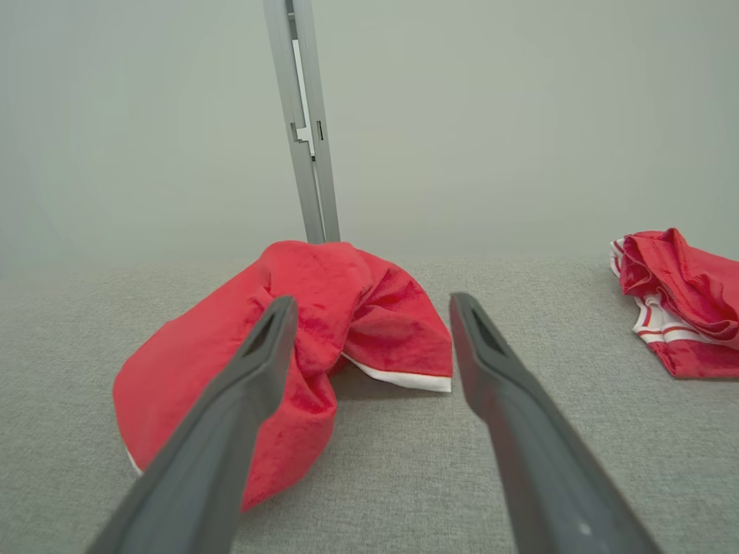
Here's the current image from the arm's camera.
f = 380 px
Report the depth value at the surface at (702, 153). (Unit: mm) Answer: 665
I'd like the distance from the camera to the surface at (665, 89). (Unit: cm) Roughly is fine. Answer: 63
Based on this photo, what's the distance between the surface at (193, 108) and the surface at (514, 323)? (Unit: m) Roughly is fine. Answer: 0.71
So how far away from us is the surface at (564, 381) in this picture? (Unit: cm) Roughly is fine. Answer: 27
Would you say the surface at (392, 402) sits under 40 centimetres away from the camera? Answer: yep
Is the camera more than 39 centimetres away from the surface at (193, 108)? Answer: yep
